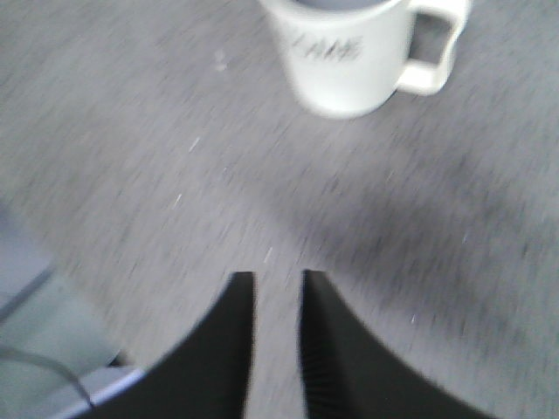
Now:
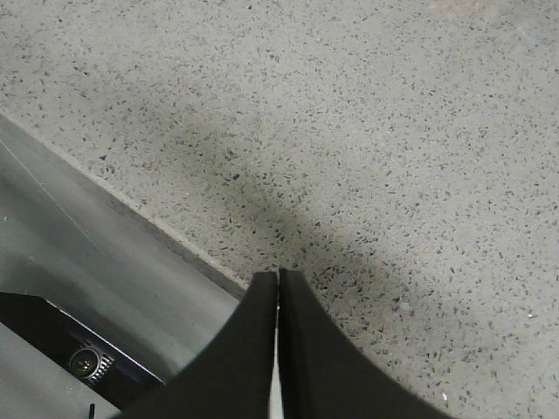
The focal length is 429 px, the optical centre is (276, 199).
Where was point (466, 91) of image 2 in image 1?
out of view
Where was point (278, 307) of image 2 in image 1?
on the gripper
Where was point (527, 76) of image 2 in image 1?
out of view
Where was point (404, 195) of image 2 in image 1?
out of view
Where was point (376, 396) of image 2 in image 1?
on the gripper
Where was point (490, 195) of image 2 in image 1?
out of view
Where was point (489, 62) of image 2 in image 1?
out of view
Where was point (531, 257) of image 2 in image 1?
out of view
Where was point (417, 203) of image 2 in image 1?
out of view
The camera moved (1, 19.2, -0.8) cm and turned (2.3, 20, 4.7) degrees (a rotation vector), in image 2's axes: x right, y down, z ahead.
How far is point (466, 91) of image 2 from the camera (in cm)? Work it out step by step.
Same point in image 1: out of view, so can't triangulate
Depth by eye ≈ 26.2 cm
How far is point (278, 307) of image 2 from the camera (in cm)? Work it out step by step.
Same point in image 1: it moves with the camera, so can't triangulate
Depth by eye ≈ 9.6 cm
